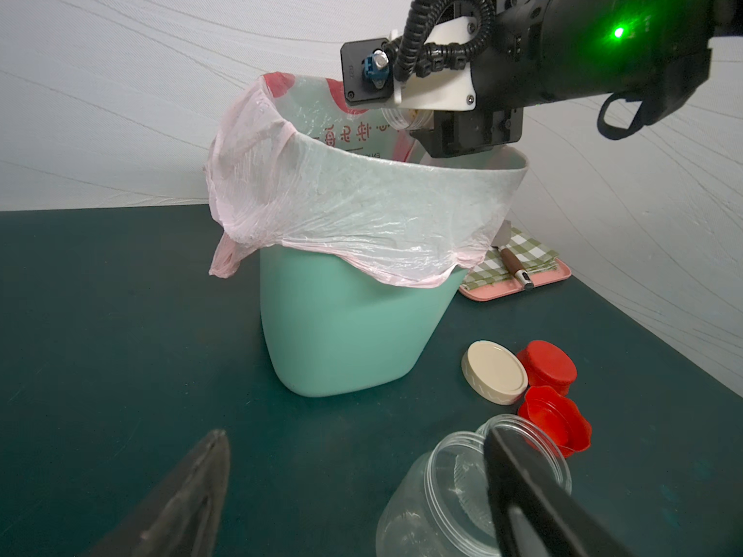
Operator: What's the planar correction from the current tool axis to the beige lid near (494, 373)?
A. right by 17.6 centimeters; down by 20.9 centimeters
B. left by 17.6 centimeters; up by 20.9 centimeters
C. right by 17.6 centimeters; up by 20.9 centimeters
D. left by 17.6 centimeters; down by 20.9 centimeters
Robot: A
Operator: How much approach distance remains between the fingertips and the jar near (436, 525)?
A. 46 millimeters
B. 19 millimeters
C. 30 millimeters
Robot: A
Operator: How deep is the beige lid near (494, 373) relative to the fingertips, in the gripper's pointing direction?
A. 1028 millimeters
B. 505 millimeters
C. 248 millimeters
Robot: C
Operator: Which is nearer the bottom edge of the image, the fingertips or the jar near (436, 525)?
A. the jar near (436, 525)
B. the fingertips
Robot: A
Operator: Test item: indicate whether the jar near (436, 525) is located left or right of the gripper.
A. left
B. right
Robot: B
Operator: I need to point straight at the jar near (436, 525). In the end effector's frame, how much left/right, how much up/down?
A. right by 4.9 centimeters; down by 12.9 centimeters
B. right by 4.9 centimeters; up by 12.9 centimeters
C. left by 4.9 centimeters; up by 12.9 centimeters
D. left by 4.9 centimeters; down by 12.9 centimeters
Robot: A
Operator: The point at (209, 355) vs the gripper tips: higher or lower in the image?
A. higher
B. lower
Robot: A
